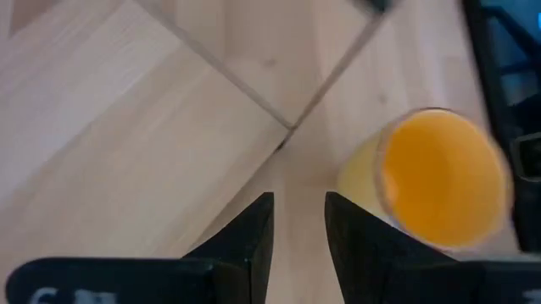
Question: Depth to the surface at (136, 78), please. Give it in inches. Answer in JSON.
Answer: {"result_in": 8.3}

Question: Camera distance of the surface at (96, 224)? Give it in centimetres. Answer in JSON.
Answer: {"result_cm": 18.5}

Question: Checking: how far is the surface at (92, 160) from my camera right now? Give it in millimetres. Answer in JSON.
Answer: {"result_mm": 194}

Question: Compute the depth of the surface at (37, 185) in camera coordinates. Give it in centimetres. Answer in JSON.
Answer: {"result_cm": 18.5}

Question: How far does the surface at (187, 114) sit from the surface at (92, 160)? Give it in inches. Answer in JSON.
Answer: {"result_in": 2.9}

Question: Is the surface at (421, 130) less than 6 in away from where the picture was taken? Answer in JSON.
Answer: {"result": false}

